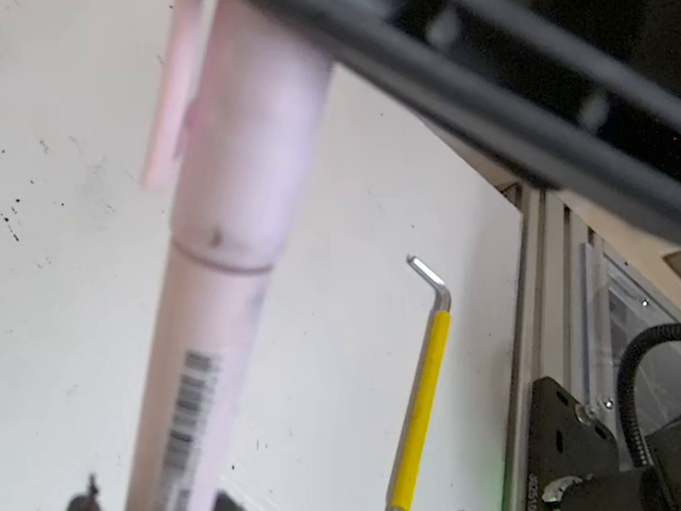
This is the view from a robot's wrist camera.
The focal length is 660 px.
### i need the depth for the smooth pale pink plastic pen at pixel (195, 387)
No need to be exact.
7 cm

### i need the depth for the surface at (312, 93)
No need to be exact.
6 cm

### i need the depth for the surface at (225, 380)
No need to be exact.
7 cm

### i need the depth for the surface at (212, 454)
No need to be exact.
8 cm

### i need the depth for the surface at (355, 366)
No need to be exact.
42 cm

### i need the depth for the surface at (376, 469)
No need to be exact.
40 cm

